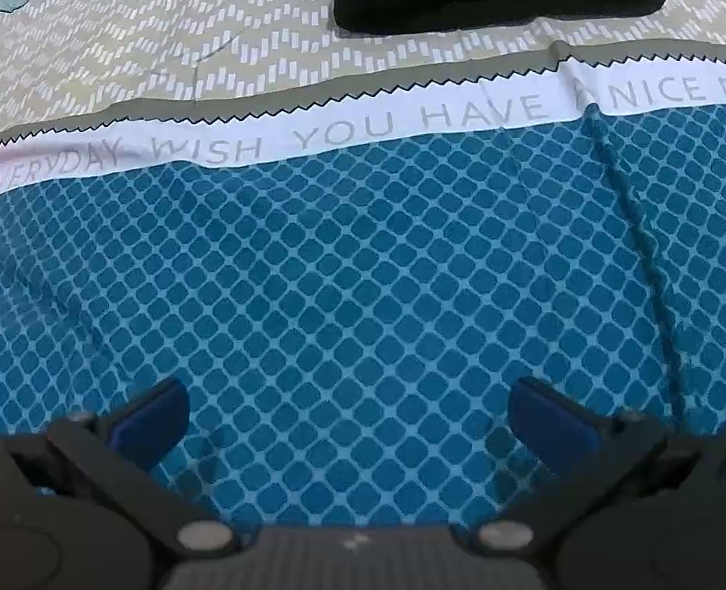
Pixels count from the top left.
1. The surface at x=475, y=147 vs the surface at x=171, y=526: how much deeper into the scene is the first? (in centimetres)
18cm
2. Based on this photo, what's the distance between the surface at x=328, y=124 and the surface at x=217, y=372? (in centimetres)
14cm
3. Estimate depth: the surface at x=217, y=372. (in centimetres)
21cm
4. the depth at the surface at x=328, y=124? (in centimetres)
27cm
5. Calculate the distance from the surface at x=306, y=486 to the surface at x=475, y=147. (in centimetres)
18cm
